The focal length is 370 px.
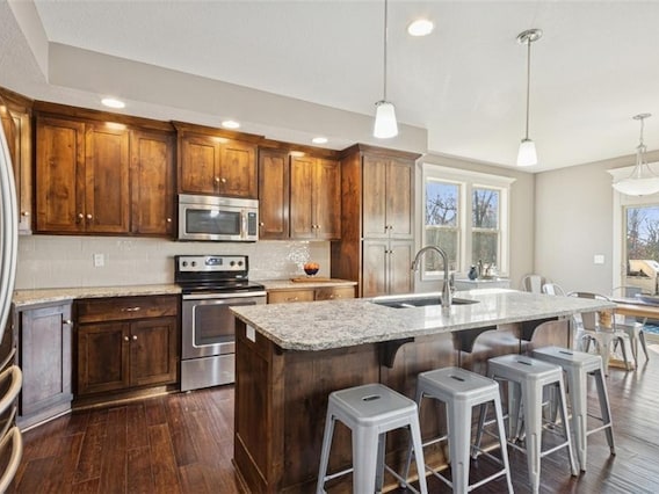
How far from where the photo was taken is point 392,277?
14.3ft

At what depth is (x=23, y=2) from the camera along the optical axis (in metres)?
2.04

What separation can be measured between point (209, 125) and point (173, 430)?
2583mm

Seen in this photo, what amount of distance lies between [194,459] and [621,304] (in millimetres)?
4550

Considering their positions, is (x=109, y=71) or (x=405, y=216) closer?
(x=109, y=71)

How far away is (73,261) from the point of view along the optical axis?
11.1 feet

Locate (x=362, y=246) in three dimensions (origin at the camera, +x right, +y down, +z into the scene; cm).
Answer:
(37, -1, 411)

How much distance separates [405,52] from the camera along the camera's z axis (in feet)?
8.90

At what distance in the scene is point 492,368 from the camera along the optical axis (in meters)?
2.17

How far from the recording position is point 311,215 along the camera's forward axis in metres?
4.22

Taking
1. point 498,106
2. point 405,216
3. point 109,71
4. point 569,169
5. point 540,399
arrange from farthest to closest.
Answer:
point 569,169 > point 405,216 > point 498,106 > point 109,71 > point 540,399

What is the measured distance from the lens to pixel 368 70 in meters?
2.99

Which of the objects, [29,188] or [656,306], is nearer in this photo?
[29,188]

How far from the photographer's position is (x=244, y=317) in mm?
1929

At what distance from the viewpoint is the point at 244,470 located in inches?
80.9

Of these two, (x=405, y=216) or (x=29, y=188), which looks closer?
(x=29, y=188)

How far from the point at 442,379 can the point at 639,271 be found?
17.0 ft

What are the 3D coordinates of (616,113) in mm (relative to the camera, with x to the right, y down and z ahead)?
(2982, -1390, 3825)

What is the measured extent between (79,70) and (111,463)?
2.68 m

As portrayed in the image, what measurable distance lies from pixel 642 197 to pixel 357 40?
5026mm

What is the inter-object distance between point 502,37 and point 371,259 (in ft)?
7.86

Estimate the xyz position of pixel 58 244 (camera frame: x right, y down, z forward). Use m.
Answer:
(-2.42, -0.03, 3.33)

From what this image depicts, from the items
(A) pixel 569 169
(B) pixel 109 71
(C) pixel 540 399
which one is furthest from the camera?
(A) pixel 569 169
